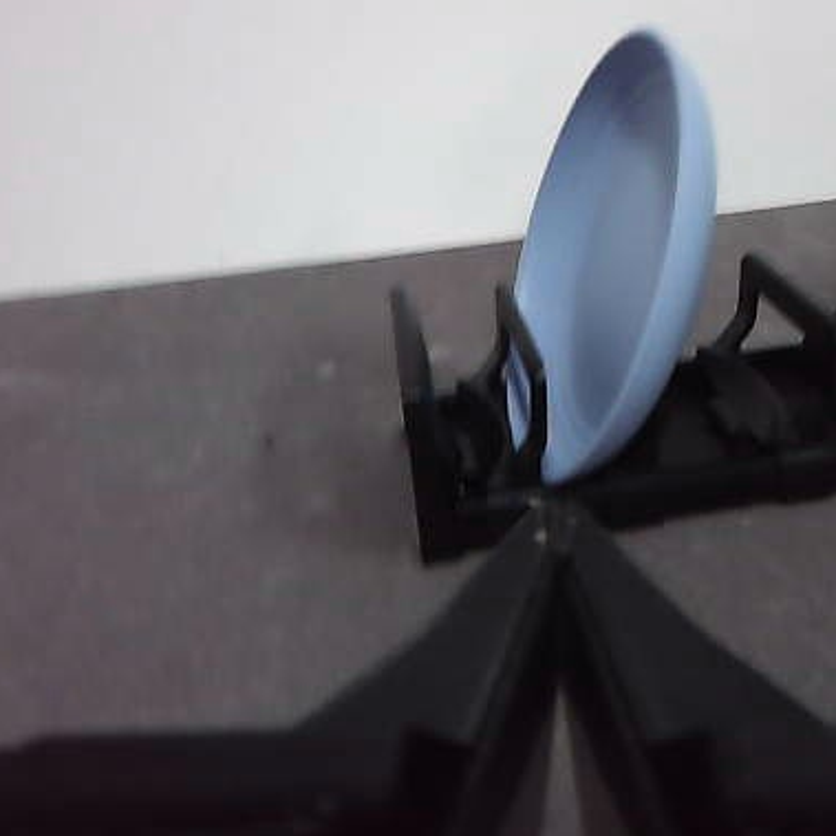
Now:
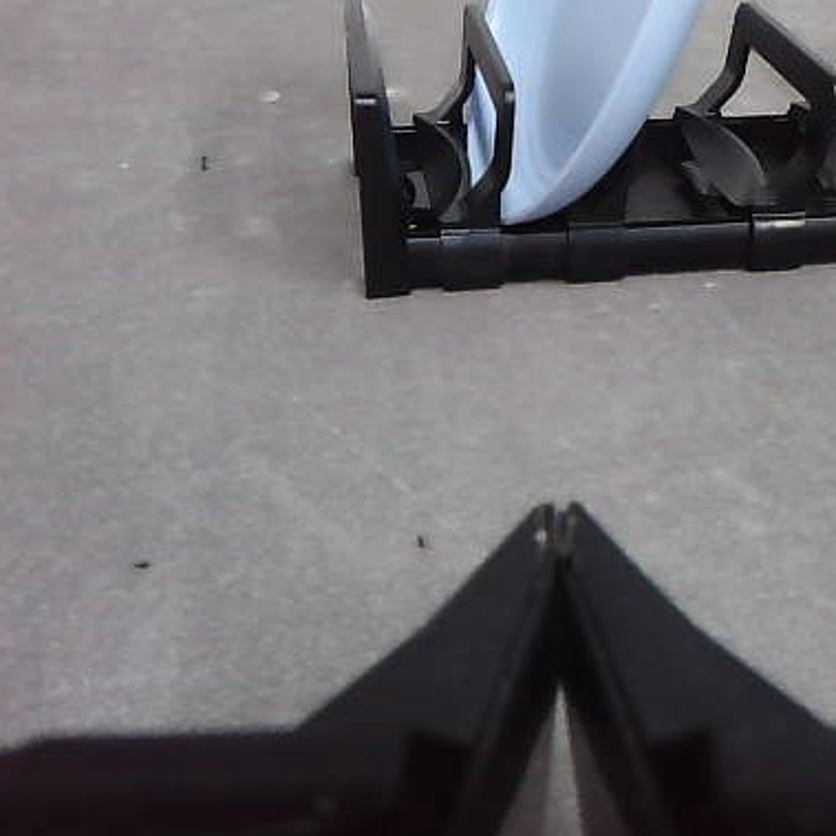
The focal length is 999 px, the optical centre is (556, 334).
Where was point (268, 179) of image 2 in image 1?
[327, 453]
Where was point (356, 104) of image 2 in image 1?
[404, 390]
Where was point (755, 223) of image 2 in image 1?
[783, 458]
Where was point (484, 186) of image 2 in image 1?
[525, 453]
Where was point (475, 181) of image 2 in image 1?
[517, 446]
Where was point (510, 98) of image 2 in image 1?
[541, 375]
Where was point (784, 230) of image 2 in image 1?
[811, 462]
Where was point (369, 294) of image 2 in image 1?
[424, 563]
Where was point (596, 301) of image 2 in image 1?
[639, 549]
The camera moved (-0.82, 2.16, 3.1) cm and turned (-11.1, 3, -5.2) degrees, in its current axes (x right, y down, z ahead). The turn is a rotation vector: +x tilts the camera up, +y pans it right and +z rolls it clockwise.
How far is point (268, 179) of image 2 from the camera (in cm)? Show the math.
Match in image 1: (327, 453)
Lens distortion: small
Corrected for the turn = (327, 453) rotated by (11.1, -3, 5.2) degrees = (271, 235)
Shift in y = 235 - 179 = 56 px
Pixels from centre = 235 - 334 = -99 px
Depth = (focal length × move down - pixels from centre × move ahead) / shift = (999 × 2.16 - (-99) × 3.1) / 56 = (2157.84 - (-306.9)) / 56 = 2464.74 / 56 = 44.0 cm
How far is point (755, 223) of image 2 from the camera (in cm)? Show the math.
Match in image 1: (783, 458)
Lens distortion: small
Corrected for the turn = (783, 458) rotated by (11.1, -3, 5.2) degrees = (724, 281)
Shift in y = 281 - 223 = 58 px
Pixels from centre = 281 - 334 = -53 px
Depth = (focal length × move down - pixels from centre × move ahead) / shift = (999 × 2.16 - (-53) × 3.1) / 58 = (2157.84 - (-164.3)) / 58 = 2322.14 / 58 = 40.0 cm
